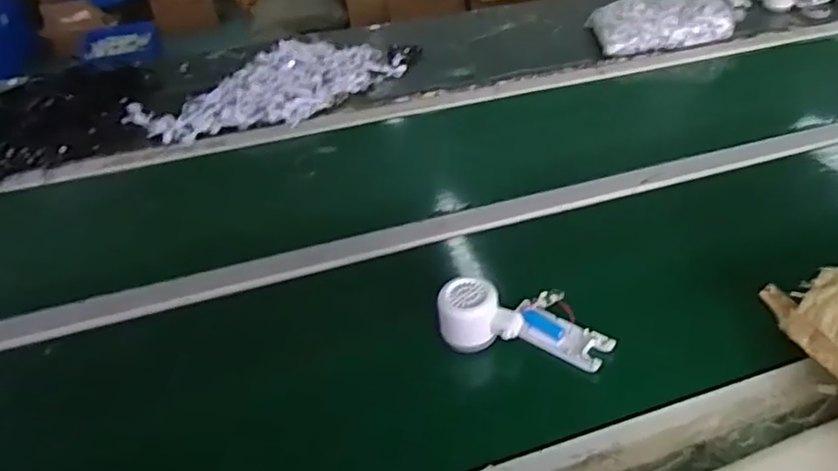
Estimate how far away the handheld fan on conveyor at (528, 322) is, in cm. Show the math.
Opposite edges: (437, 313), (616, 341)
Real span ≈ 18.1 cm
Span in the image = √((616 - 437)² + (341 - 313)²) = 181 px
Focal length ≈ 610 px
Distance from the camera = focal length × real span / span in the image = 610 × 18.1 / 181 = 61.0 cm
